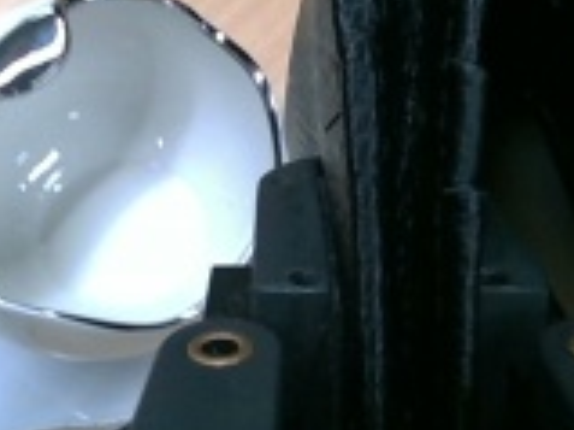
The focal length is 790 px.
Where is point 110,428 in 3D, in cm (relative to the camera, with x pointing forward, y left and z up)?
(30.6, 6.8, -8.2)

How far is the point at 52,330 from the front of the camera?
251 millimetres

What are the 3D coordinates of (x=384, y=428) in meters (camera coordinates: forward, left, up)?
(0.078, -0.010, -0.021)

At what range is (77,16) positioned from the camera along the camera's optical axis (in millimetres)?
280

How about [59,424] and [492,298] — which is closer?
[492,298]

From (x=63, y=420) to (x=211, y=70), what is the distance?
5.78 inches

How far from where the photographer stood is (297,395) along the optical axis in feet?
0.270

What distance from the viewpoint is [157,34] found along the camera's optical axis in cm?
30.0

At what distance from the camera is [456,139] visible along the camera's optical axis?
0.080 m

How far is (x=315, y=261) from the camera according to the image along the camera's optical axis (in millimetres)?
87

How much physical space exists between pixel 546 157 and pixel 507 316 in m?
0.030

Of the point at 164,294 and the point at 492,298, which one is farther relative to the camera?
the point at 164,294

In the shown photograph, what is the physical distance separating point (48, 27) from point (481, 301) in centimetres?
22.1

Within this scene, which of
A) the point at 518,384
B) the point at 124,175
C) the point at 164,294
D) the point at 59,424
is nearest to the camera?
the point at 518,384

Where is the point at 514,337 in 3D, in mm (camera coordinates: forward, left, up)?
(79, -23, -12)

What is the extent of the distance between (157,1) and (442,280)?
0.762 feet

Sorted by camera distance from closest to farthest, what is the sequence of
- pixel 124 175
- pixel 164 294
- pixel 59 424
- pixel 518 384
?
pixel 518 384
pixel 59 424
pixel 164 294
pixel 124 175

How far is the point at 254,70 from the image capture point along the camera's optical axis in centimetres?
29.1

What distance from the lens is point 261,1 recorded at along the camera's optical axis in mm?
420

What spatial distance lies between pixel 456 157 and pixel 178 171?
0.893 ft

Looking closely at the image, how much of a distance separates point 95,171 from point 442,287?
284 millimetres

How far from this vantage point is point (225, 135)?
32.1 cm
